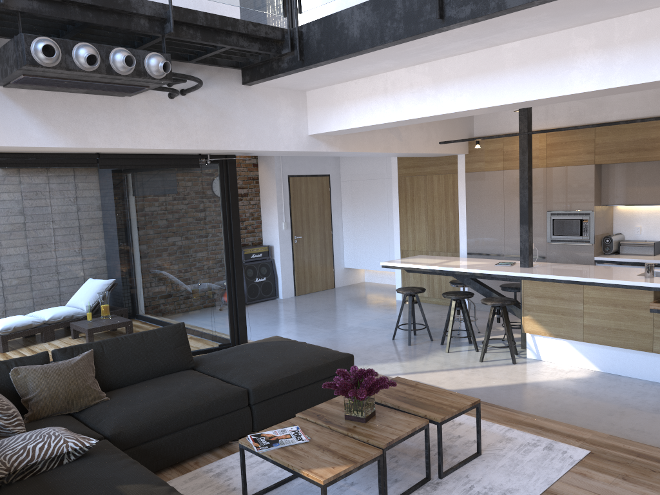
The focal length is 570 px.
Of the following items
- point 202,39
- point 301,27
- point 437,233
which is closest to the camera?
point 202,39

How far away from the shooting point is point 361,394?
3.00 m

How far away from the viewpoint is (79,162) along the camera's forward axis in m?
4.86

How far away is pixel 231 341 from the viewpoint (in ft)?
20.1

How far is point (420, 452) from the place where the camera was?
351 centimetres

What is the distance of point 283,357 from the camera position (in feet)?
14.4

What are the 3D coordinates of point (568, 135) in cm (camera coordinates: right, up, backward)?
(294, 149, -706)

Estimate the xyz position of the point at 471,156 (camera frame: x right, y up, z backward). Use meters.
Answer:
(2.00, 1.40, -8.07)

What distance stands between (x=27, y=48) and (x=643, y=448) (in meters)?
4.44

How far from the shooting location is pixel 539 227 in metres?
7.46

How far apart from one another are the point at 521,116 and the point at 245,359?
12.6ft

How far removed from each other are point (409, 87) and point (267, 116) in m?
1.46

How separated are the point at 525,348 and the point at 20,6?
5505 mm

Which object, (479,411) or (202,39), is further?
(202,39)

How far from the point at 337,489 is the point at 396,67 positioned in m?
3.49

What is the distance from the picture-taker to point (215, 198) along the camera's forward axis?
5950 mm

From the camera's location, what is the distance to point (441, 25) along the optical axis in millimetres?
3767

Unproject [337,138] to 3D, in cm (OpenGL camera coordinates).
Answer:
(8, 130, -630)

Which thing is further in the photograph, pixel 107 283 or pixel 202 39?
pixel 107 283

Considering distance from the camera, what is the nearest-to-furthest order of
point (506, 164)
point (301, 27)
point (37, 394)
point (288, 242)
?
1. point (37, 394)
2. point (301, 27)
3. point (506, 164)
4. point (288, 242)

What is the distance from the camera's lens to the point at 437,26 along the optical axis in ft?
12.4

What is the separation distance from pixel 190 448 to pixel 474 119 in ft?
20.6

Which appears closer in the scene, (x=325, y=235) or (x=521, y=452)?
(x=521, y=452)
